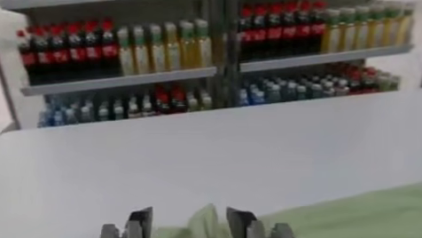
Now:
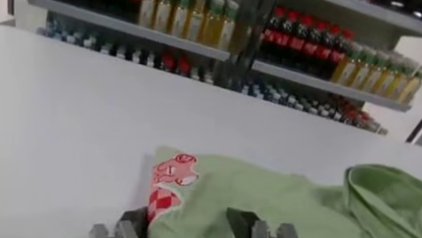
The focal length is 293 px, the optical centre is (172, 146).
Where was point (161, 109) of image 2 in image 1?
[161, 155]
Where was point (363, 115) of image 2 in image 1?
[368, 72]
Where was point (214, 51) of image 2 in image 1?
[200, 70]
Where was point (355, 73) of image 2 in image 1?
[343, 36]
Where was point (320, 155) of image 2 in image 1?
[326, 139]
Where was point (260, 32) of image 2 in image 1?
[236, 37]
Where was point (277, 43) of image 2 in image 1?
[256, 40]
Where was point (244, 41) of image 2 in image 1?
[224, 51]
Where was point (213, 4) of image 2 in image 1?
[183, 31]
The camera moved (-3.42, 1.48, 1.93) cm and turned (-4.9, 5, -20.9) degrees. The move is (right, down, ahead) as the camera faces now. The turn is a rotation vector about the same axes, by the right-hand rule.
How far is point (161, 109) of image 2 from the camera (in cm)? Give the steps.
In image 1: (161, 155)
Lens distortion: small
With the camera's turn undone = (161, 155) rotated by (4.9, -5, 20.9) degrees = (138, 121)
Disparity in x = 138 - 161 = -23 px
Pixels from centre = 138 - 172 = -34 px
Depth = (focal length * move right - pixels from centre * move ahead) / disparity = (293 * (-3.42) - (-34) * 1.93) / (-23) = (-1002.06 - (-65.62)) / (-23) = -936.44 / (-23) = 40.7 cm
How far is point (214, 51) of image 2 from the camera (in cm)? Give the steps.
In image 1: (200, 70)
Lens distortion: small
With the camera's turn undone = (200, 70) rotated by (4.9, -5, 20.9) degrees = (205, 55)
Disparity in x = 205 - 214 = -9 px, too small to triangulate
Estimated depth: about 130.2 cm
